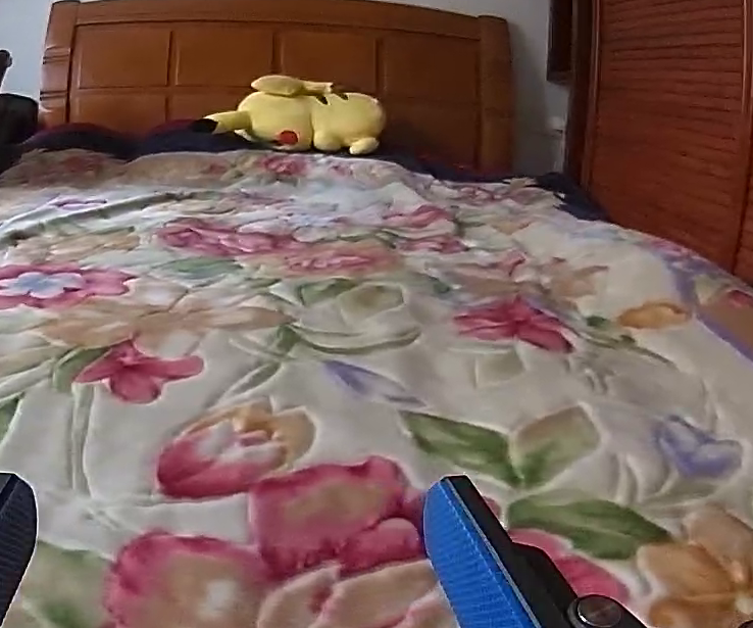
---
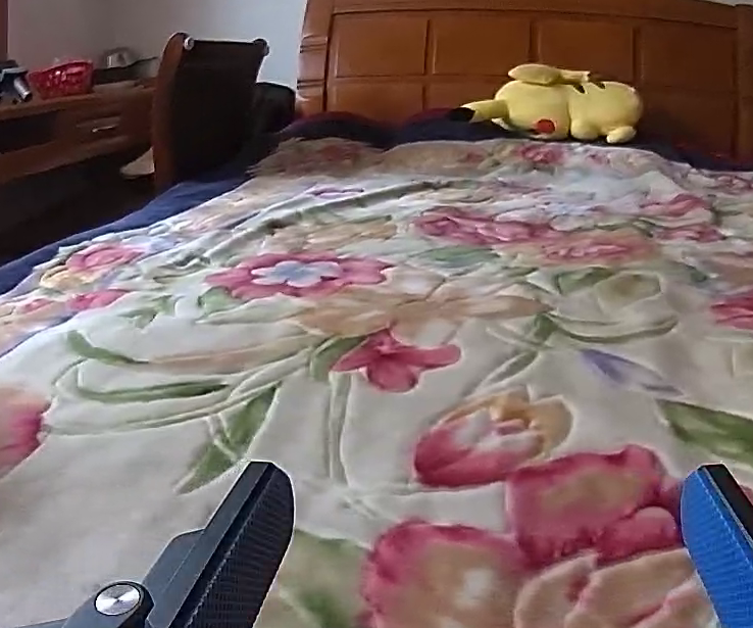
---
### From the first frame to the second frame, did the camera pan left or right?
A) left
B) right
A) left

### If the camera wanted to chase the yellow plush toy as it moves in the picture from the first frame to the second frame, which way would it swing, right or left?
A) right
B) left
A) right

